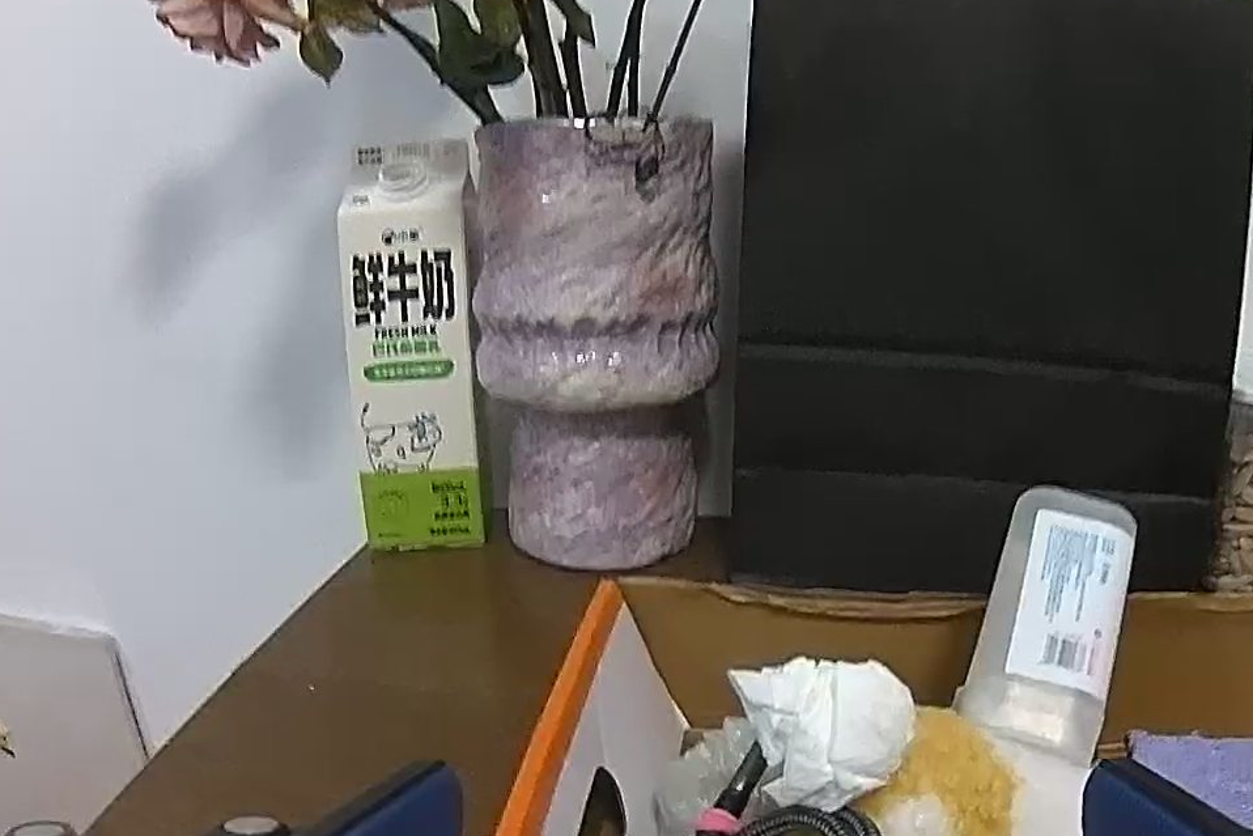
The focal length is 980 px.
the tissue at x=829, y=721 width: 1.5 in
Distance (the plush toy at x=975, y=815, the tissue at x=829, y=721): 2.0 in
